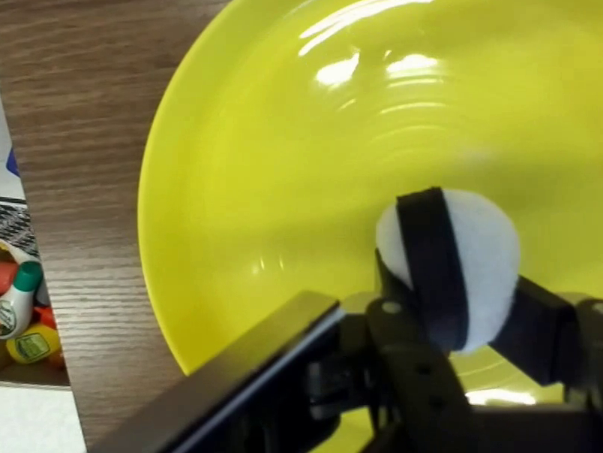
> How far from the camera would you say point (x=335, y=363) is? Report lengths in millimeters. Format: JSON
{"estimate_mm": 104}
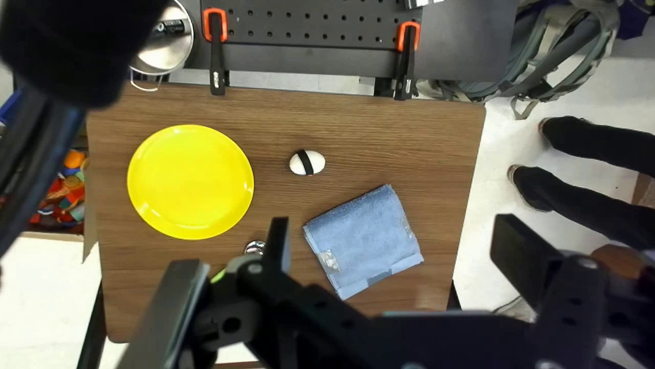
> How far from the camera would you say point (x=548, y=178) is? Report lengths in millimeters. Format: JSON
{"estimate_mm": 1330}
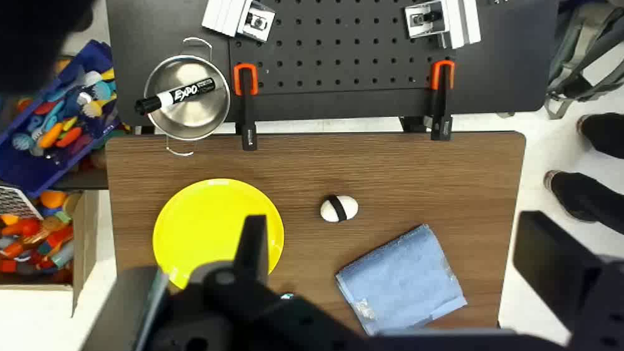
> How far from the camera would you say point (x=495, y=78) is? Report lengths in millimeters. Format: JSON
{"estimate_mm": 666}
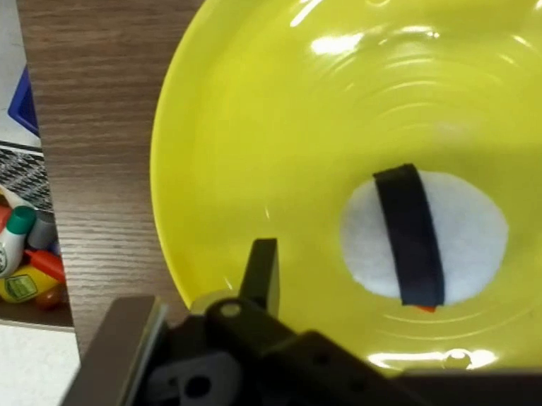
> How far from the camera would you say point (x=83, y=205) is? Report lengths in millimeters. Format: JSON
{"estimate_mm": 234}
